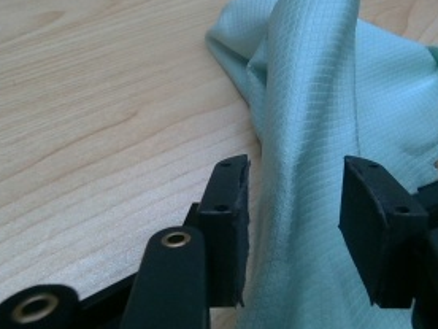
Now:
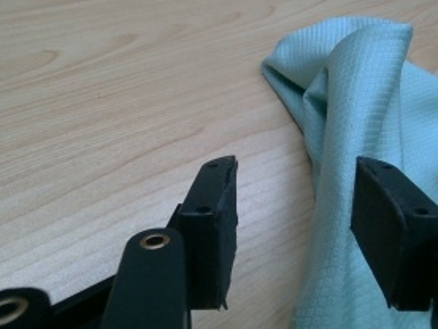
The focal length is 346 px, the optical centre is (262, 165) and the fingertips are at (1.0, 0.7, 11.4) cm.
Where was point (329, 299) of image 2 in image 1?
[273, 299]
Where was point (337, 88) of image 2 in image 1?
[275, 50]
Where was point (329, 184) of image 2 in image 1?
[270, 162]
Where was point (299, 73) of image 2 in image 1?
[243, 43]
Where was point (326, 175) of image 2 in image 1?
[267, 153]
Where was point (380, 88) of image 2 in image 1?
[325, 45]
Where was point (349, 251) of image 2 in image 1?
[294, 240]
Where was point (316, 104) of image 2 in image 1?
[263, 76]
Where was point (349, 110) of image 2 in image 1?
[288, 73]
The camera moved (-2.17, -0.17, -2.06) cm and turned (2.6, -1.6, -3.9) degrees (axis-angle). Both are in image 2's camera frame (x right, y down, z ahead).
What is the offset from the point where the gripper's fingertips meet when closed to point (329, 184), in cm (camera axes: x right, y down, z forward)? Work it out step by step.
Same point in image 1: (270, 162)
Lens distortion: small
With the camera's turn undone = (270, 162) rotated by (-2.6, 1.6, 3.9) degrees = (279, 179)
Disparity in x = 279 - 329 = -50 px
Pixels from centre = 279 - 262 = 17 px
Depth = (focal length · move right - pixels from centre · move ahead) / disparity = (346 · (-2.17) - 17 · (-2.06)) / (-50) = (-750.82 - (-35.02)) / (-50) = -715.8 / (-50) = 14.3 cm
Right of the camera = (x - centre x) · depth / focal length = (329 - 262) · 14.3 / 346 = 2.8 cm
Down from the camera = (y - centre y) · depth / focal length = (184 - 165) · 14.3 / 346 = 0.8 cm
From the fingertips = (right, down, depth) - fingertips = (2.8, 0.8, 14.3) - (1.0, 0.7, 11.4) = (1.8, 0.1, 2.9) cm
Between the fingers? no
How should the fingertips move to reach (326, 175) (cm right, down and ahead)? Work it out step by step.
Same point in image 1: (267, 153)
Lens distortion: small
With the camera's turn undone = (267, 153) rotated by (-2.6, 1.6, 3.9) degrees = (277, 169)
Disparity in x = 277 - 326 = -49 px
Pixels from centre = 277 - 262 = 15 px
Depth = (focal length · move right - pixels from centre · move ahead) / disparity = (346 · (-2.17) - 15 · (-2.06)) / (-49) = (-750.82 - (-30.9)) / (-49) = -719.92 / (-49) = 14.7 cm
Right of the camera = (x - centre x) · depth / focal length = (326 - 262) · 14.7 / 346 = 2.7 cm
Down from the camera = (y - centre y) · depth / focal length = (175 - 165) · 14.7 / 346 = 0.4 cm
From the fingertips = (right, down, depth) - fingertips = (2.7, 0.4, 14.7) - (1.0, 0.7, 11.4) = (1.7, -0.3, 3.3) cm
Between the fingers? no
